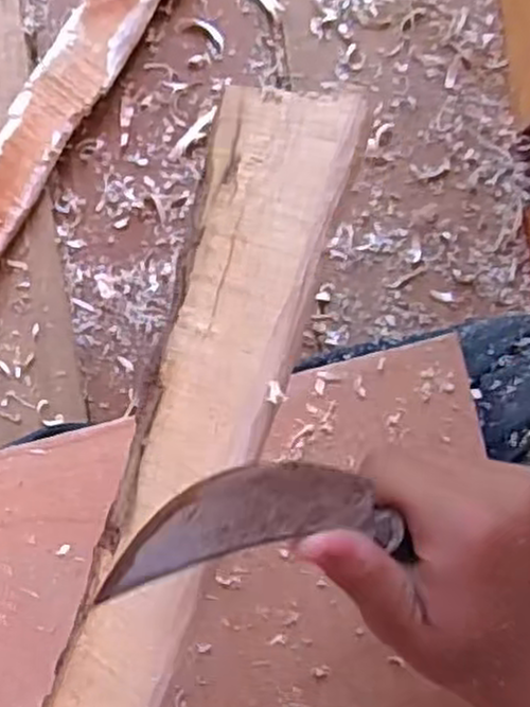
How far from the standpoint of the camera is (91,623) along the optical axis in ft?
0.81

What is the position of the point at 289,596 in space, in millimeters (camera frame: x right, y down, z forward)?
(12, 113, 369)

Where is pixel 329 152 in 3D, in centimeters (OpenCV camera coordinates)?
(1.6, -5.3, 23.2)

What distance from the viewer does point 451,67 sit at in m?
0.63

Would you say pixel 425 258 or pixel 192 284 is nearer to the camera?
pixel 192 284

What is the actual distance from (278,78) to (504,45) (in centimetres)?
16.1

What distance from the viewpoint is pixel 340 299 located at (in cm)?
60.9

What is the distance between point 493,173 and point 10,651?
1.563 feet

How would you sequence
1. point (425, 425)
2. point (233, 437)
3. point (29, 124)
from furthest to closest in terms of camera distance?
point (29, 124) → point (425, 425) → point (233, 437)

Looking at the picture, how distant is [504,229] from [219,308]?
1.416ft

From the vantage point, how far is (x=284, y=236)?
0.23 meters

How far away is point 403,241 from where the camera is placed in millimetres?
617

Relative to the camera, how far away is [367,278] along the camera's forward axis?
2.010 ft

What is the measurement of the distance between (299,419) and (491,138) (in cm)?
34.3

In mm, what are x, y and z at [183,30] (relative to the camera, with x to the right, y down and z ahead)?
(-61, -228, 619)

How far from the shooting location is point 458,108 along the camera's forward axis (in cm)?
63.1

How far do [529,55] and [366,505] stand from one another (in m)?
0.44

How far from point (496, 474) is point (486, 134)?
1.349 ft

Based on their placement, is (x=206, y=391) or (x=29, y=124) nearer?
(x=206, y=391)

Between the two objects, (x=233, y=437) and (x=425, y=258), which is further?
(x=425, y=258)

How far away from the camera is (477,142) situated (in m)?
0.63

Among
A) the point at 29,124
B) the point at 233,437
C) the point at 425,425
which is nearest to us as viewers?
the point at 233,437

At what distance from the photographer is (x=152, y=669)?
23.4 cm
